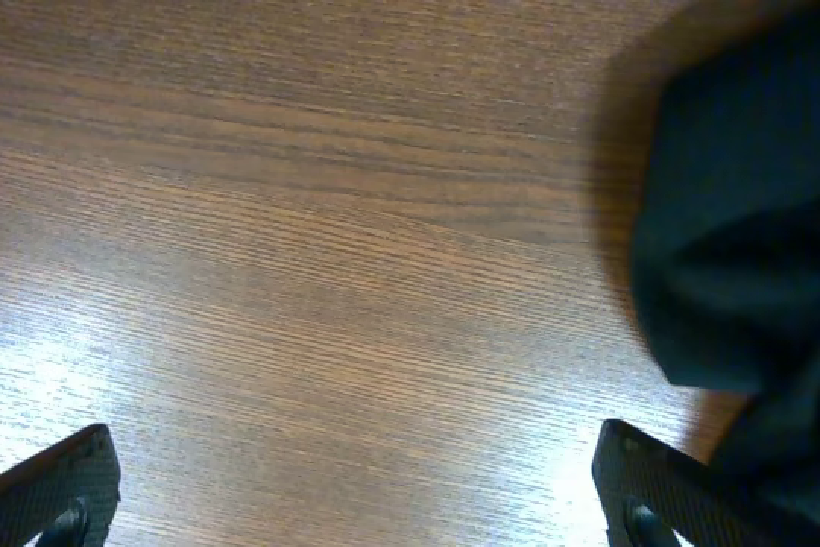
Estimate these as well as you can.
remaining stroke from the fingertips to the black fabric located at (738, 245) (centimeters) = 8.6
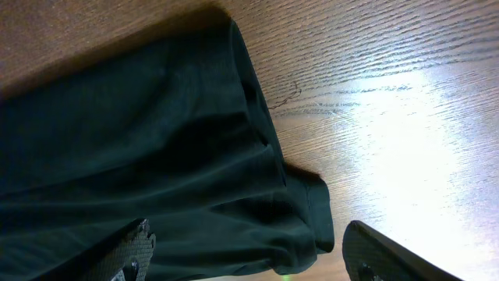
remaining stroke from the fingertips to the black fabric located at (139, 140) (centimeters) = 9.1
